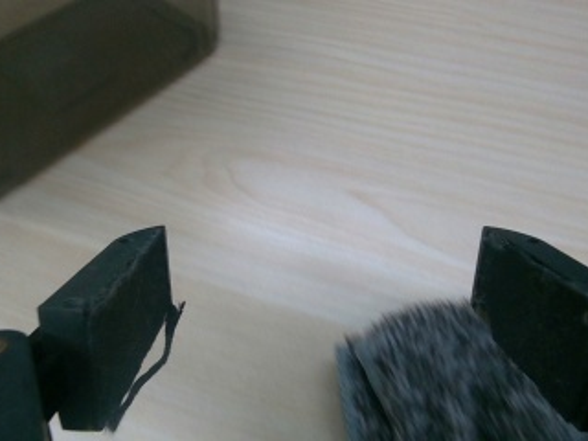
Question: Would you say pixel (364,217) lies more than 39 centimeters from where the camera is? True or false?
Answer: false

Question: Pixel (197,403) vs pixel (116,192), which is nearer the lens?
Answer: pixel (197,403)

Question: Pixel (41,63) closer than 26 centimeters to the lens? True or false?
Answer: true

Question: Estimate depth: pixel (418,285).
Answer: about 18.8 centimeters

